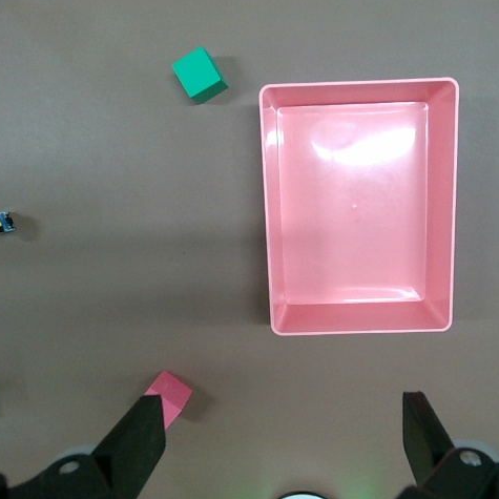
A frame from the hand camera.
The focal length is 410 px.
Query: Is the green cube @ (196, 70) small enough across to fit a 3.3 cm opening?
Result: No
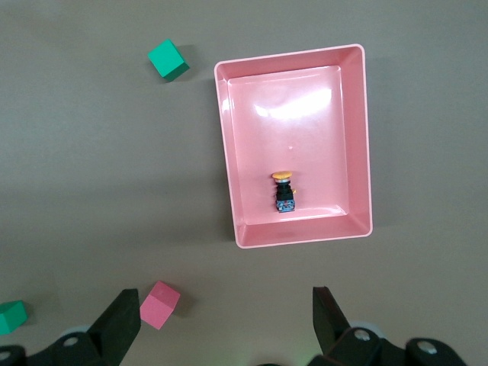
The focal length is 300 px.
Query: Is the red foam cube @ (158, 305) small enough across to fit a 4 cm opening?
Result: No
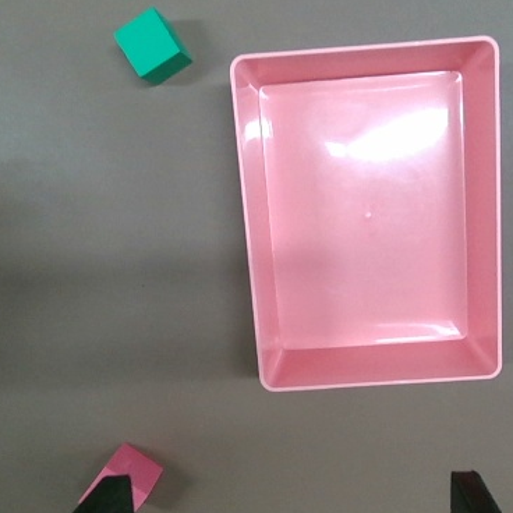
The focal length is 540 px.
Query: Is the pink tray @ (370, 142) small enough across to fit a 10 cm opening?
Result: No
